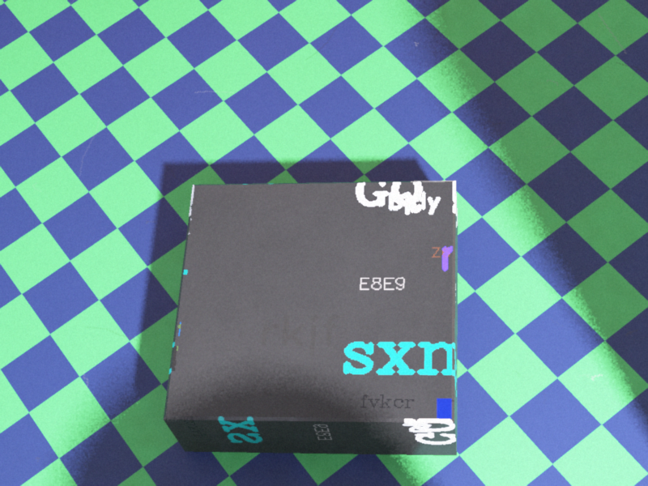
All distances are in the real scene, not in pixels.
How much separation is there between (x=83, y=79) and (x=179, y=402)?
0.151 meters

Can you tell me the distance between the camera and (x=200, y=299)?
356mm

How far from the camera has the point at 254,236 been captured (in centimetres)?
36.4

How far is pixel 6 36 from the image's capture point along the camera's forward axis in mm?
453

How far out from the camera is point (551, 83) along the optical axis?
0.413 m

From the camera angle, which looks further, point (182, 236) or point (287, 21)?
point (287, 21)

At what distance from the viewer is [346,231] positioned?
0.361 metres

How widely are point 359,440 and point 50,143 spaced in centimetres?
16.2

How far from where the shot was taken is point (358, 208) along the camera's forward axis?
0.364m

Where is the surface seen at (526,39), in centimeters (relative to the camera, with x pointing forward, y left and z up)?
(42.3, -7.1, 7.2)

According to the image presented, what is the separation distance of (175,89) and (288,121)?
0.045m

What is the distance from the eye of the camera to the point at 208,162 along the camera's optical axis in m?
0.414

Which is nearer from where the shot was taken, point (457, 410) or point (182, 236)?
point (457, 410)

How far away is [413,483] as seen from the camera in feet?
1.153

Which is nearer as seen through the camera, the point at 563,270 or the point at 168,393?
the point at 168,393

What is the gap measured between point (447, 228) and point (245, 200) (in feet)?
0.207

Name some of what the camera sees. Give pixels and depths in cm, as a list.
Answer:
- box (317, 320): 34.8 cm

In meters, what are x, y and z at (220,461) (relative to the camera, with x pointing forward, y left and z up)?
(0.362, 0.031, -0.066)
